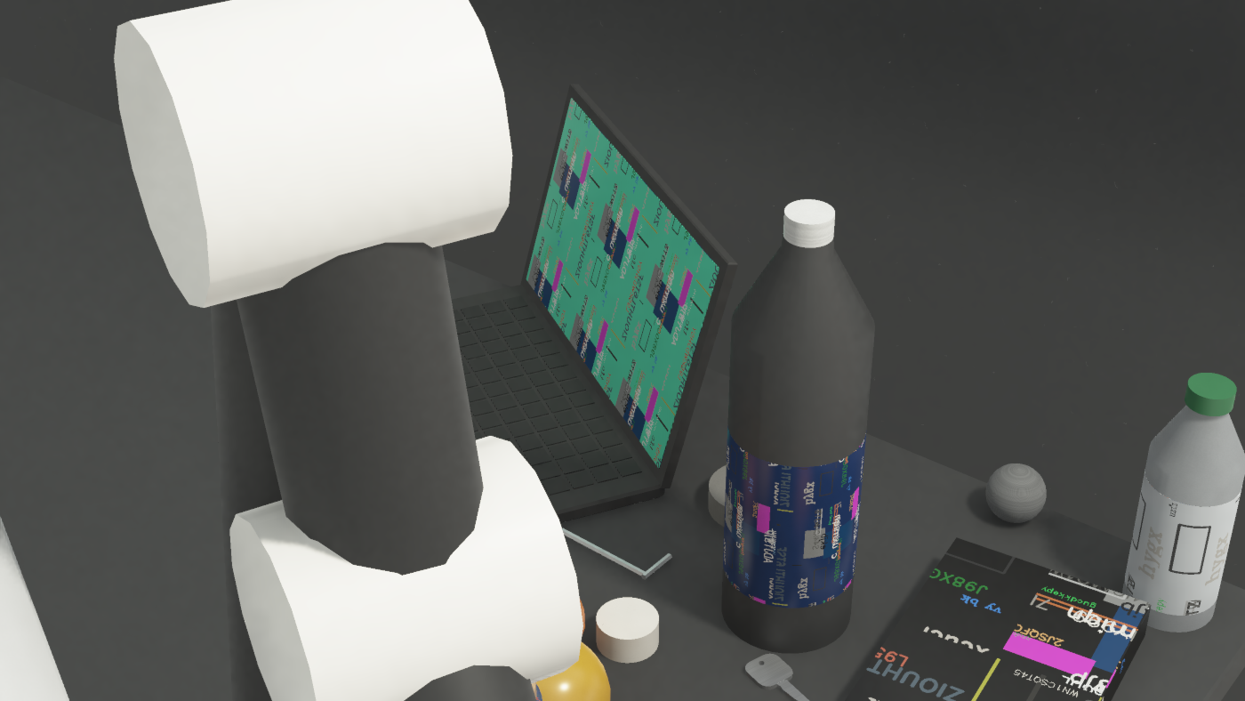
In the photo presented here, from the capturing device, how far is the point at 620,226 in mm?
1469

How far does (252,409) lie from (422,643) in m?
0.107

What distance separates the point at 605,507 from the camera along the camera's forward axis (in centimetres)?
139.4

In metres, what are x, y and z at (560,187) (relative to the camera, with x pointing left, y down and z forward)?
(0.050, -0.133, 1.567)

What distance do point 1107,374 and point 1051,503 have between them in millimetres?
156

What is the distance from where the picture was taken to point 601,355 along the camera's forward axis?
4.905 feet

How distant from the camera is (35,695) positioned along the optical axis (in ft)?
2.235

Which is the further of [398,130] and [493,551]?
[493,551]

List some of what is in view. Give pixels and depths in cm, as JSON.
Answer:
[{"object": "bottle", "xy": [796, 442], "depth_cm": 117.7}]

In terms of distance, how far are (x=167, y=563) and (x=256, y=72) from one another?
81.5 cm

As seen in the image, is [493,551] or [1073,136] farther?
[1073,136]

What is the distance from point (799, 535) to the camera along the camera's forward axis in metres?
1.218

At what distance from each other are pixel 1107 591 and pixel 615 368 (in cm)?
40.7

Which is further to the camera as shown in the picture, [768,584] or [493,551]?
[768,584]

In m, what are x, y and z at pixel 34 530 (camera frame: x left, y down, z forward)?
(0.423, 0.130, 1.382)

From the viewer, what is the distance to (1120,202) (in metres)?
1.548

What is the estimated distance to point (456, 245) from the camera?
207.9 cm

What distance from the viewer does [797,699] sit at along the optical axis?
123.4cm
